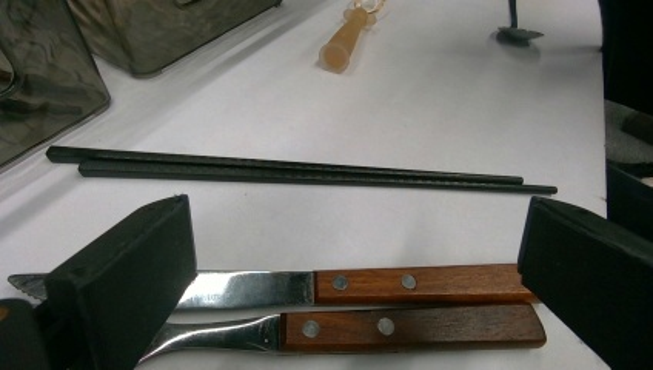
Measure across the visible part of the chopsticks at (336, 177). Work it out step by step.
Real size ≈ 25.6 cm
Edge pixels: (49, 159), (555, 192)
Apparent size = √((555 − 49)² + (192 − 159)²) = 507 px
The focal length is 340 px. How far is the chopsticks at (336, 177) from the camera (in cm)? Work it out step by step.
Depth = focal length × real size ÷ apparent size = 340 × 25.6 ÷ 507 = 17.2 cm
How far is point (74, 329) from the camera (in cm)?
5.2
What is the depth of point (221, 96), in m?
0.200
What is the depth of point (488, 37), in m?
0.293
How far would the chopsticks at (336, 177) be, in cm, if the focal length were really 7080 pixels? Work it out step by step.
Depth = focal length × real size ÷ apparent size = 7080 × 25.6 ÷ 507 = 357.5 cm
